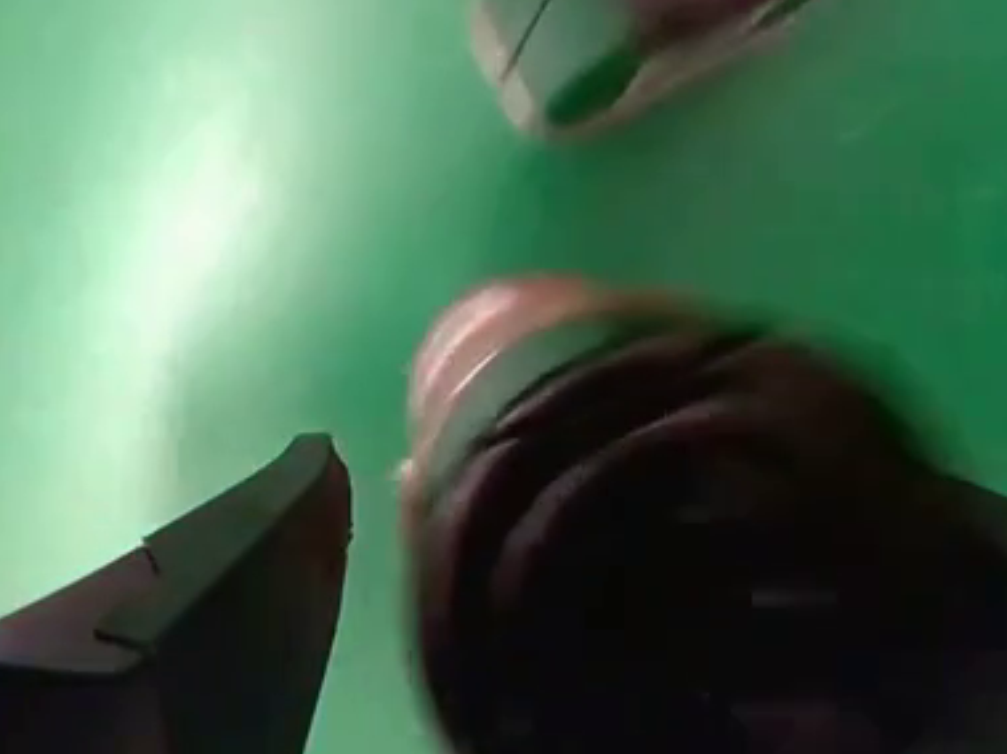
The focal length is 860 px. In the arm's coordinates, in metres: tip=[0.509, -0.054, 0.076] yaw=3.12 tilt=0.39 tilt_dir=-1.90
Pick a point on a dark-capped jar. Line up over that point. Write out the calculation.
Dark-capped jar: at (644, 548)
Going straight down, the gripper lands at: (584, 479)
Offset right in the picture ≈ -0.002 m
Offset up in the picture ≈ -0.001 m
Picture right, in the arm's axes = (cos(yaw), sin(yaw)) = (cos(3.12), sin(3.12)) = (-1.000, 0.022)
Picture up, in the arm's axes = (-sin(yaw), cos(yaw)) = (-0.022, -1.000)
Move = offset right × picture right + offset up × picture up = -0.002 × (-1.000, 0.022) + (-0.001) × (-0.022, -1.000) = (0.002, 0.001) m
Target = tip + move = (0.509, -0.054) + (0.002, 0.001) = (0.511, -0.053) m
Length of the move = √(0.002² + 0.001²) = 0.002 m
Lined up before moving (within 0.02 m)? 0.002 < 0.02, so yes
